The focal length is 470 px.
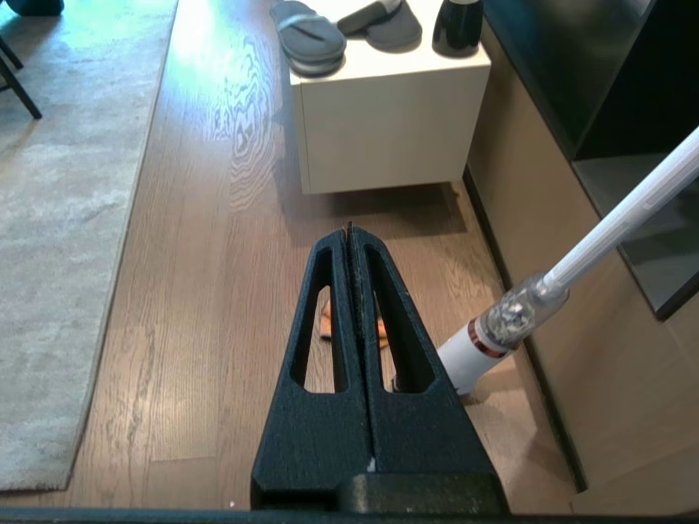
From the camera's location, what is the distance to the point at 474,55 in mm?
921

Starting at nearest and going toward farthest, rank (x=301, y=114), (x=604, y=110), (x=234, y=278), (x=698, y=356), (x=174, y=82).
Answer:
(x=698, y=356)
(x=604, y=110)
(x=301, y=114)
(x=234, y=278)
(x=174, y=82)

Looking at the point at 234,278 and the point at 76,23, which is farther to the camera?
the point at 76,23

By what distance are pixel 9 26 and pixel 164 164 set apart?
123.3 centimetres

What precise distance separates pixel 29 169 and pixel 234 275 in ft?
2.535

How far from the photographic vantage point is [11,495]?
80.7 centimetres

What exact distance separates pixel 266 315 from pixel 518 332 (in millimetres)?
537

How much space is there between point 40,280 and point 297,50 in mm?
818

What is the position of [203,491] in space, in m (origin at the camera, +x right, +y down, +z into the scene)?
(-0.267, 0.415, 0.815)

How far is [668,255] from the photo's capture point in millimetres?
659

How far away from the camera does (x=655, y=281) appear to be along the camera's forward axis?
0.644 meters

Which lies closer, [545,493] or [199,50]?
[545,493]

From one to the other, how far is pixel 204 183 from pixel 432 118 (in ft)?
2.144

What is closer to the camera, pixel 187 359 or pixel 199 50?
pixel 187 359

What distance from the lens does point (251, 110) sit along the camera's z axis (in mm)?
1481

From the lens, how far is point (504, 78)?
99.1cm

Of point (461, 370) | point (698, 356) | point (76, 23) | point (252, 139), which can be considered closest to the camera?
point (698, 356)

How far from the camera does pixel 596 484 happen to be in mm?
773

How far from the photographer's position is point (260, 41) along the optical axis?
173.5 cm

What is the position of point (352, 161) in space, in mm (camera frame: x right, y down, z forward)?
(-1, -225, 1045)

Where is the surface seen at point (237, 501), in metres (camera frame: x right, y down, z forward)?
(-0.206, 0.434, 0.821)

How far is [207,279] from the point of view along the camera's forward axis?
1087 mm

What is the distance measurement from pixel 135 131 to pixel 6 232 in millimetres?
482
